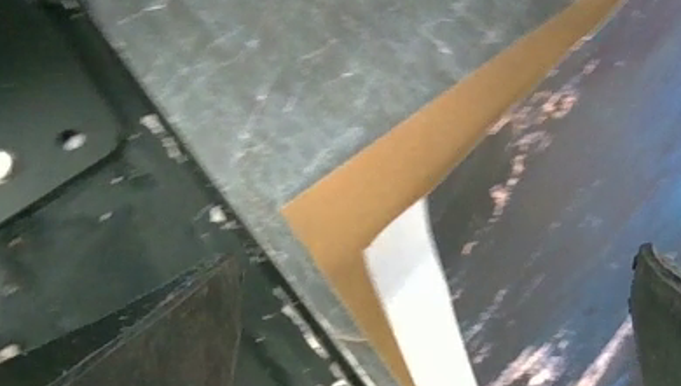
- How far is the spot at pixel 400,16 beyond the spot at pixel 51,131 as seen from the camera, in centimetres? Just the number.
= 4.4
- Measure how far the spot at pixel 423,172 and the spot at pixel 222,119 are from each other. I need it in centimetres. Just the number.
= 7.3
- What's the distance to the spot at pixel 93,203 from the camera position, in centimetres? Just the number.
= 24.1
